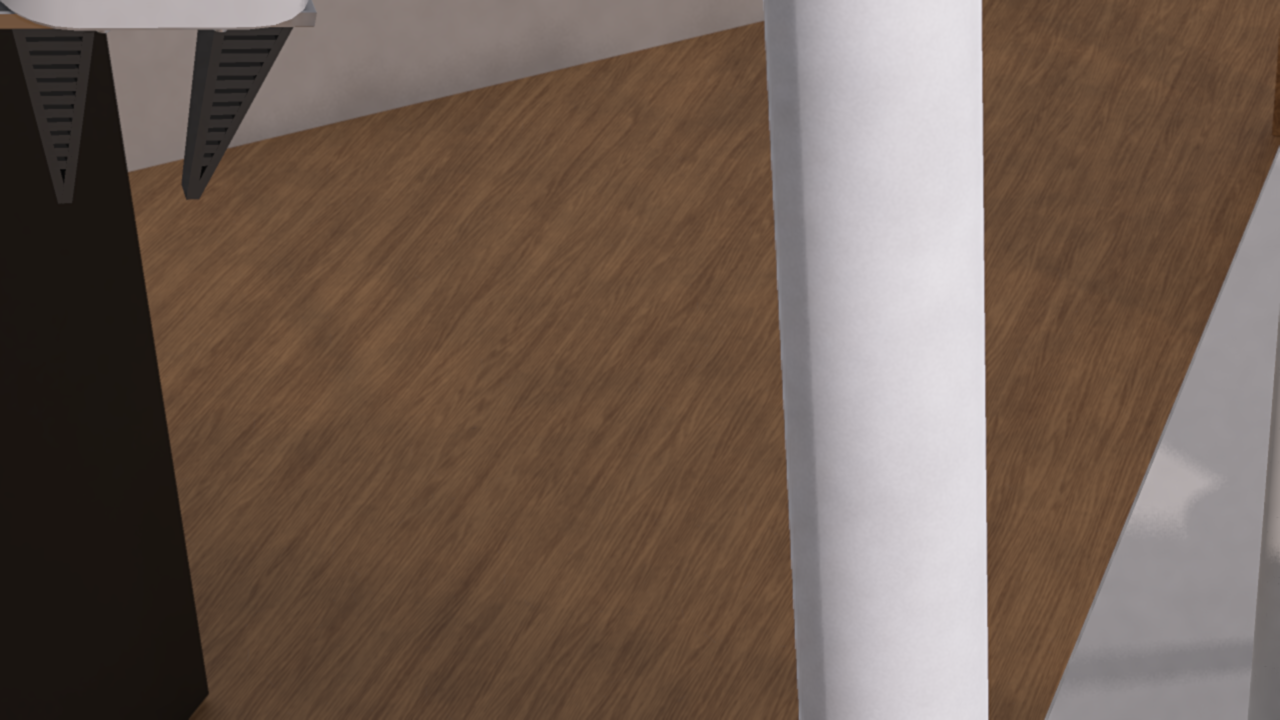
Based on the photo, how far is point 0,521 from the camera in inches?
92.88

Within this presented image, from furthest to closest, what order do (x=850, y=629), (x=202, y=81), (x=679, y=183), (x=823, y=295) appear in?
(x=679, y=183) > (x=202, y=81) > (x=850, y=629) > (x=823, y=295)

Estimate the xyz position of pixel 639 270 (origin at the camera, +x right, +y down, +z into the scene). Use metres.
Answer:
(-0.001, -0.107, 3.437)

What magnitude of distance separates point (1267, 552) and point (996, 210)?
94.89 inches

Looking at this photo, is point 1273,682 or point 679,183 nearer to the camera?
point 1273,682

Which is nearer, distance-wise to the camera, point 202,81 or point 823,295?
point 823,295

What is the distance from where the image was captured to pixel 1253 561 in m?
1.338

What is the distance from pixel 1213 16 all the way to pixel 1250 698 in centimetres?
291.4

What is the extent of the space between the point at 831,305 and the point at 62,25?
0.274 m

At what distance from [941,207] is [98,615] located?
6.519 feet

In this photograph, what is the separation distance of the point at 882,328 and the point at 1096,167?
3009mm

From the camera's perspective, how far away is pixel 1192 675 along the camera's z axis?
1.267 metres

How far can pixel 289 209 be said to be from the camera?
3.613 meters

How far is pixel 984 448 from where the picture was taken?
0.692 m

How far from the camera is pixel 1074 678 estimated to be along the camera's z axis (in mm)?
1269

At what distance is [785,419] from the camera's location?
0.692m

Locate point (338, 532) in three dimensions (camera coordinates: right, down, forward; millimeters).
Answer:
(-312, 179, 2991)

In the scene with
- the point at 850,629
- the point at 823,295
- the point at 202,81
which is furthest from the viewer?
the point at 202,81

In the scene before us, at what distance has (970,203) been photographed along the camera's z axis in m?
0.649

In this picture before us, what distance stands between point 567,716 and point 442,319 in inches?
30.32

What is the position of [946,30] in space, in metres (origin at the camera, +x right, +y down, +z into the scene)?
(0.066, -0.071, 0.622)

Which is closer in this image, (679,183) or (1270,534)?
(1270,534)

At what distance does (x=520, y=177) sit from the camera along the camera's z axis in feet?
12.000
